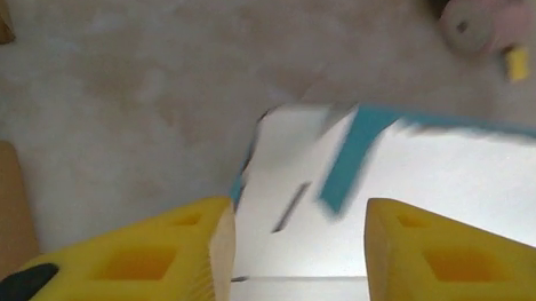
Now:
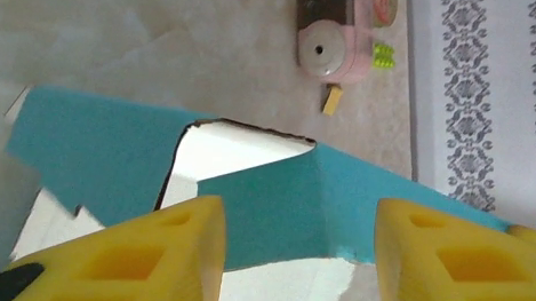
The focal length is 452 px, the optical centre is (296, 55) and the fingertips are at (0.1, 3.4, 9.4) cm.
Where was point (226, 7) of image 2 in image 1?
[353, 41]
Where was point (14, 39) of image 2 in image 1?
[199, 149]
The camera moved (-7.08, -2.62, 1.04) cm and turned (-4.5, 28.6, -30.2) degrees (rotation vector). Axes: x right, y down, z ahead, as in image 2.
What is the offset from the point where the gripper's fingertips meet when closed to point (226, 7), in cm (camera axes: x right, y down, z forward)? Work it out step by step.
Match in image 1: (353, 41)
Lens distortion: small
Corrected for the turn = (353, 41) rotated by (4.5, -28.6, 30.2) degrees = (139, -25)
Parallax in x = 139 - 226 = -87 px
Pixels from centre = 139 - 296 = -157 px
Depth = (focal length * move right - pixels from centre * move ahead) / parallax = (452 * (-7.08) - (-157) * 1.04) / (-87) = (-3200.16 - (-163.28)) / (-87) = -3036.88 / (-87) = 34.9 cm
Right of the camera = (x - centre x) * depth / focal length = (226 - 296) * 34.9 / 452 = -5.4 cm
Down from the camera = (y - centre y) * depth / focal length = (7 - 55) * 34.9 / 452 = -3.7 cm
From the fingertips = (right, down, depth) - fingertips = (-5.4, -3.7, 34.9) - (0.1, 3.4, 9.4) = (-5.5, -7.1, 25.5) cm
Between the fingers? no
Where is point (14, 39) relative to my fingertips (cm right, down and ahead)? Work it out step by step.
Match in image 1: (199, 149)
Lens distortion: small
Corrected for the turn = (199, 149) rotated by (4.5, -28.6, 30.2) degrees = (-118, -14)
Parallax in x = -118 - 14 = -132 px
Pixels from centre = -118 - 296 = -414 px
Depth = (focal length * move right - pixels from centre * move ahead) / parallax = (452 * (-7.08) - (-414) * 1.04) / (-132) = (-3200.16 - (-430.56)) / (-132) = -2769.6 / (-132) = 21.0 cm
Right of the camera ≈ -13.3 cm
Down from the camera ≈ -0.7 cm
From the fingertips = (right, down, depth) - fingertips = (-13.3, -0.7, 21.0) - (0.1, 3.4, 9.4) = (-13.4, -4.1, 11.6) cm
Between the fingers? no
